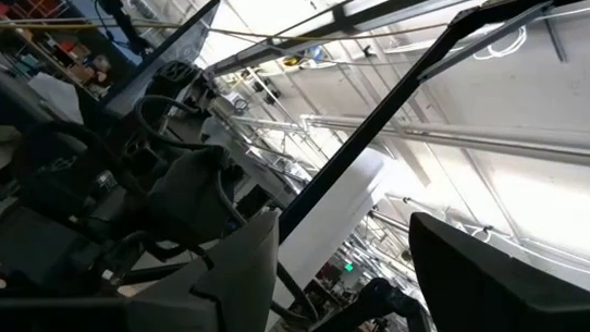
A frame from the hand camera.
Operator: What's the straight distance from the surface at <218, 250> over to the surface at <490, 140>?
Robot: The distance is about 3208 mm.
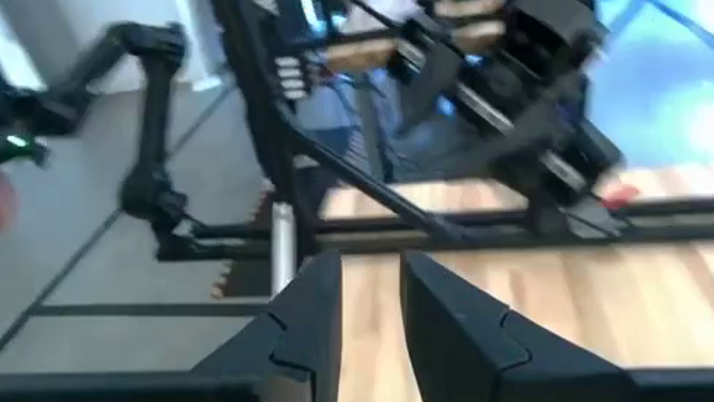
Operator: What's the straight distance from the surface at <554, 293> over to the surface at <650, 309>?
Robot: The distance is about 104 mm.
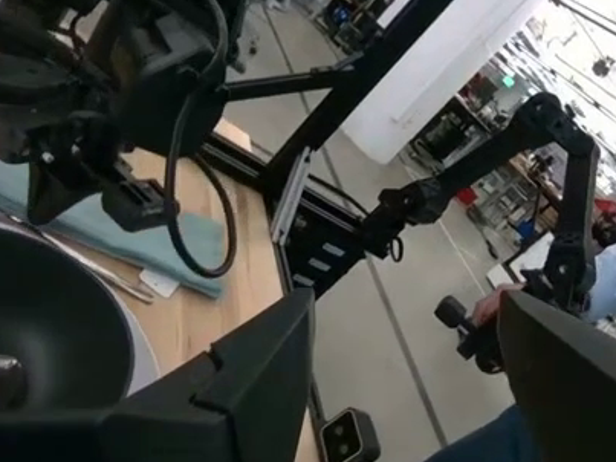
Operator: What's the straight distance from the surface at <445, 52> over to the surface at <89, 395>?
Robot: The distance is about 3652 mm.
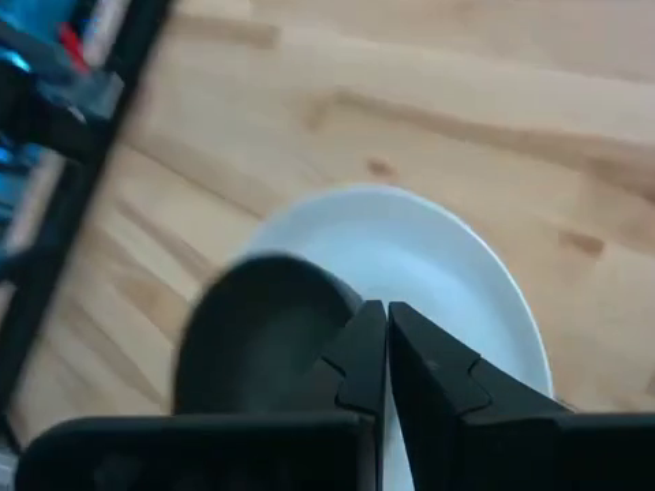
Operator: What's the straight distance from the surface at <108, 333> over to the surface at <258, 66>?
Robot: The distance is about 317 mm.
